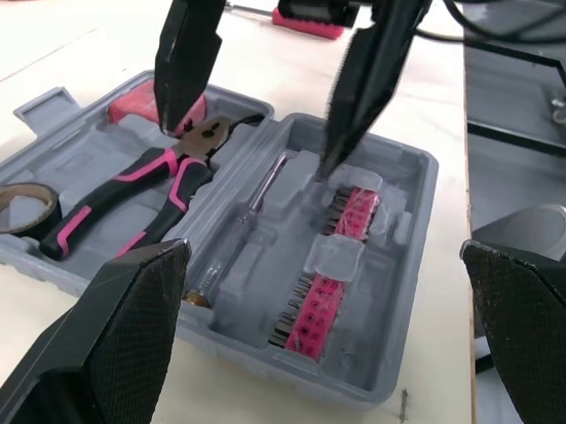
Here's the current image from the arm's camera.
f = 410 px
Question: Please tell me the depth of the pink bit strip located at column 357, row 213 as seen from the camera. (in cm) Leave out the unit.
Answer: 24.8

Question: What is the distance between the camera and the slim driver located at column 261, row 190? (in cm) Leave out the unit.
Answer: 25.6

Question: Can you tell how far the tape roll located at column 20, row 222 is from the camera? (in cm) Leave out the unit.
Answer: 21.9

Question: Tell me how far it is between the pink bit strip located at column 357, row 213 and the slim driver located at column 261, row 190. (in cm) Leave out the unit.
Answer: 6.2

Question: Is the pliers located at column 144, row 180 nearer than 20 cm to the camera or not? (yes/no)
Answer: no

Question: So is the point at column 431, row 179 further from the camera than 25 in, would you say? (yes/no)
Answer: no

